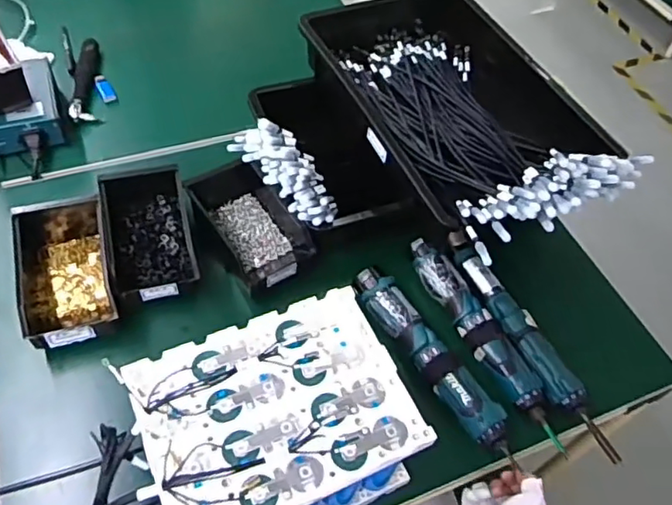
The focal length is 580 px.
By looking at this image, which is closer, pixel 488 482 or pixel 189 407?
pixel 189 407

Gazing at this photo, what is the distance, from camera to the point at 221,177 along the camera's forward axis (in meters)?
0.846

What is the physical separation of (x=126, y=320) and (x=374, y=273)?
0.317 metres

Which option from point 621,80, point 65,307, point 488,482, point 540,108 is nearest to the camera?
point 488,482

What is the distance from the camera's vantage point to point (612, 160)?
66.0cm

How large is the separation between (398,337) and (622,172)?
1.076 ft

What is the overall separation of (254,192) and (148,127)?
0.752ft

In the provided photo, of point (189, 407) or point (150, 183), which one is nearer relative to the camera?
point (189, 407)

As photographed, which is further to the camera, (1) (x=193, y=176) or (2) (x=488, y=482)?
(1) (x=193, y=176)

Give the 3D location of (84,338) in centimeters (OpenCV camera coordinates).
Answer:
(-29.6, 10.2, 68.8)

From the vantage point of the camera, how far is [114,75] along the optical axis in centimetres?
100.4

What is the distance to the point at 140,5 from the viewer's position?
3.815ft

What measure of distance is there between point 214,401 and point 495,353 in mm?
357

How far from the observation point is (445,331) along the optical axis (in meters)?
0.749

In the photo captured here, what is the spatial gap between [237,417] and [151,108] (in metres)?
0.628

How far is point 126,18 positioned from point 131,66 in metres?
0.158

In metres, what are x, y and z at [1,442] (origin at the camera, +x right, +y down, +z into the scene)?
(-0.365, 0.208, 0.639)

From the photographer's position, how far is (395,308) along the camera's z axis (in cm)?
74.1

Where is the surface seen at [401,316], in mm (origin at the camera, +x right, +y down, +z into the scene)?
(82, 80, 733)

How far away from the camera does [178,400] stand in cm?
52.7

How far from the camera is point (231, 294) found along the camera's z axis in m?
0.770

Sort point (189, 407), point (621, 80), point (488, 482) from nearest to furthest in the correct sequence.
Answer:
point (189, 407) < point (488, 482) < point (621, 80)

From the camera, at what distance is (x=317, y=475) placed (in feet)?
1.643
